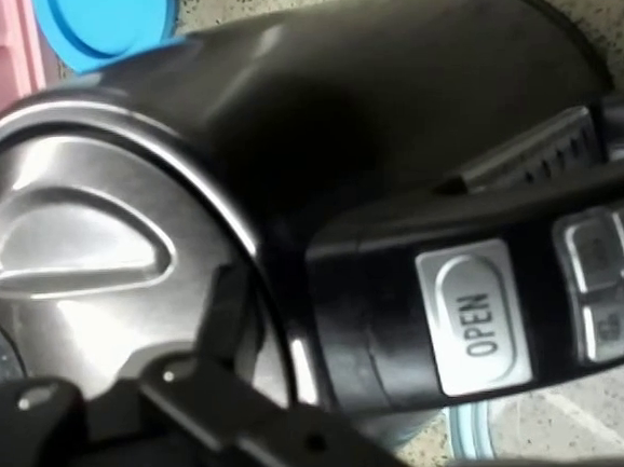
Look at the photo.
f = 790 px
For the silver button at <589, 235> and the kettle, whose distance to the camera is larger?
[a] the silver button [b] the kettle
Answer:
b
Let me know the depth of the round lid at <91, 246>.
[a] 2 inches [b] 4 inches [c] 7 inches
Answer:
c
